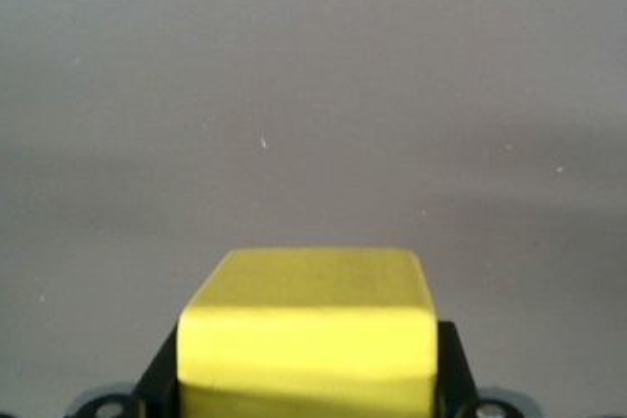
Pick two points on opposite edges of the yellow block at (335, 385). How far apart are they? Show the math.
True size: about 4.9 cm
Opposite edges: (181, 385), (433, 385)
Size in the image = 433 - 181 = 252 px
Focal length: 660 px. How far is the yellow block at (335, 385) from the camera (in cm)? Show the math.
Depth = focal length * true size / size in the image = 660 * 4.9 / 252 = 12.8 cm
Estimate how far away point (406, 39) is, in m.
0.403
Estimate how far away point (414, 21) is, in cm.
40.1
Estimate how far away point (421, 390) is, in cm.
12.7
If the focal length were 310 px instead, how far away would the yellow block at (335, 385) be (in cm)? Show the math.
Depth = focal length * true size / size in the image = 310 * 4.9 / 252 = 6.0 cm
